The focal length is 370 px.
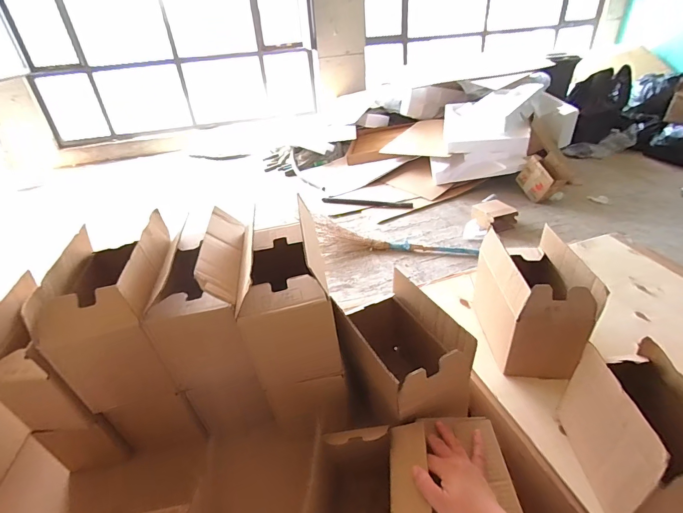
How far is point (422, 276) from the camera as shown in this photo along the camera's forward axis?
2.529m

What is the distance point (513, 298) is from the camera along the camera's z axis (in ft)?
2.291

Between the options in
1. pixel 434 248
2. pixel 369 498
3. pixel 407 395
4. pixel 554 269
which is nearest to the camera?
pixel 407 395

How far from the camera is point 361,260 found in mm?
2689

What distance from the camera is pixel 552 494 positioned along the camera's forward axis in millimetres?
601

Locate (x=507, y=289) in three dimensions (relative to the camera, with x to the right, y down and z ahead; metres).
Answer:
(0.320, 0.064, 0.721)

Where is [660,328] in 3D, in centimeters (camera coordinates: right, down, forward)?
(75.2, 17.1, 88.4)

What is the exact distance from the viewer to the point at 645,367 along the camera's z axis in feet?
2.045

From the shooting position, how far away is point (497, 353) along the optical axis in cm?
80.8

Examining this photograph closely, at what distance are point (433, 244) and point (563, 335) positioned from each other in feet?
6.932

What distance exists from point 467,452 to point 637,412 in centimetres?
23.0

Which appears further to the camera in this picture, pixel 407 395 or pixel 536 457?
pixel 536 457

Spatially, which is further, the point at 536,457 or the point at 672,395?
the point at 536,457

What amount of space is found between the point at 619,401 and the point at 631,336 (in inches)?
17.68

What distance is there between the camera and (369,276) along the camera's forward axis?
2.506 m

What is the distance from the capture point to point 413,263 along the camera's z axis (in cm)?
266.1

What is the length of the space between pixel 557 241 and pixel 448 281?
31.2 centimetres

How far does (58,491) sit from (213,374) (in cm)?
43.1

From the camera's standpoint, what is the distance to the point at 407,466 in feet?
1.574

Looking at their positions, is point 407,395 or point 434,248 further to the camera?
point 434,248

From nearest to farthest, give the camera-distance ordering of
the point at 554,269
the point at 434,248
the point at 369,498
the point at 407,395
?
the point at 407,395
the point at 369,498
the point at 554,269
the point at 434,248

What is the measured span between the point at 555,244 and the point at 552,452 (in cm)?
40.1

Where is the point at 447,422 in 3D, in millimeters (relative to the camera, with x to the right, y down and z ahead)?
(153, 239, 538)
